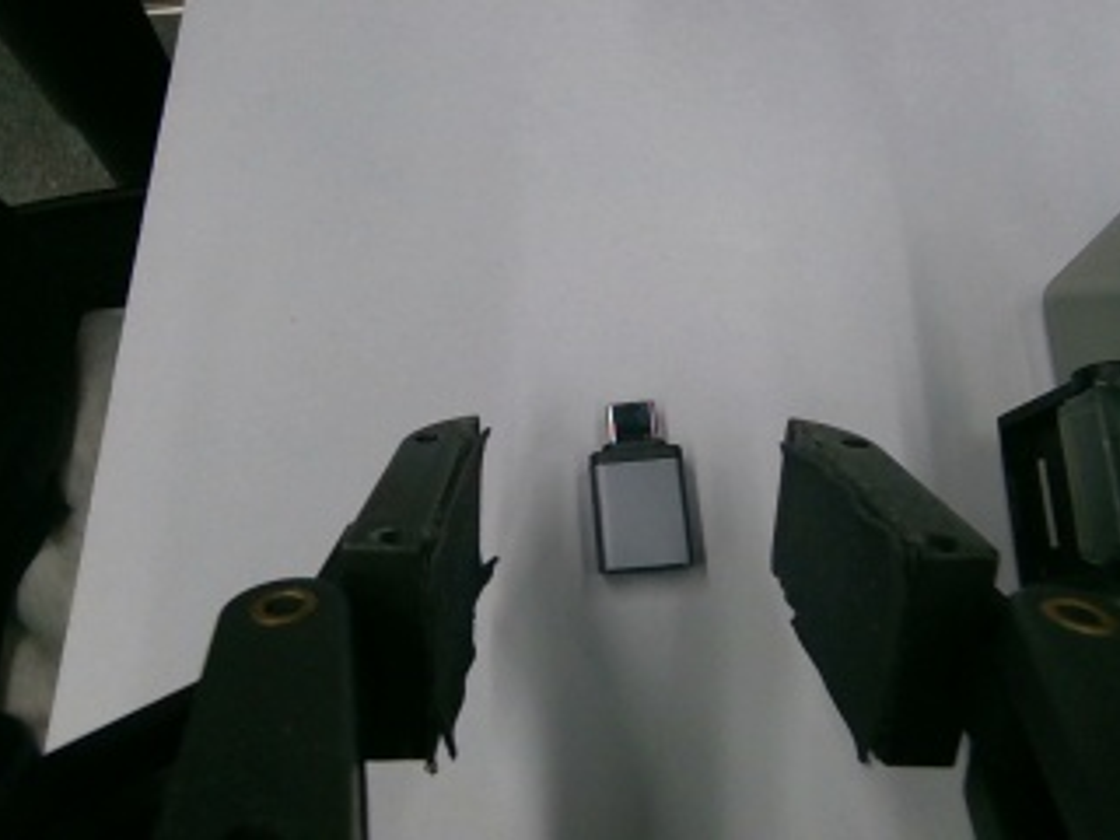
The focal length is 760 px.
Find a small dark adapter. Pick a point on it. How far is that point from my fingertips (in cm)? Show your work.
Where the fingertips would meet: at (615, 464), depth ≈ 11.2 cm
Small dark adapter: at (642, 505), depth ≈ 11.4 cm
Forward = object depth - fingertip depth = 11.4 - 11.2 = 0.2 cm
Right of the fingertips ≈ 0.4 cm
Down from the fingertips ≈ 0.6 cm
Distance = √(forward² + right² + down²) = √(0.2² + 0.4² + 0.6²) = 0.7 cm
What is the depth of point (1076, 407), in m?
0.094
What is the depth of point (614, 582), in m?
0.117
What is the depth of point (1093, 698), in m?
0.052
